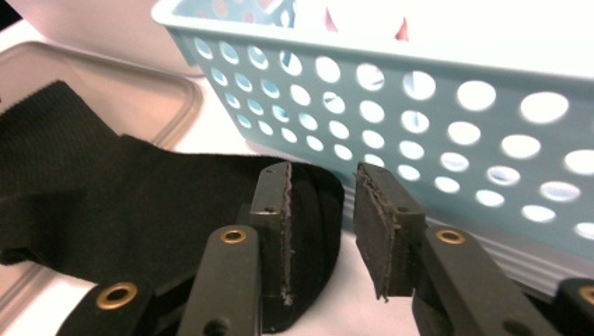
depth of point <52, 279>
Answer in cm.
~15.6 centimeters
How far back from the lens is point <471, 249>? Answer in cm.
~6.3 centimeters
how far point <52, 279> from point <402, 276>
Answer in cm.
~17.5 centimeters
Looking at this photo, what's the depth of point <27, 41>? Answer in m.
~0.368 meters
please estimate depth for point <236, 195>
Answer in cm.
~16.5 centimeters
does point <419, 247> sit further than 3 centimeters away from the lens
yes
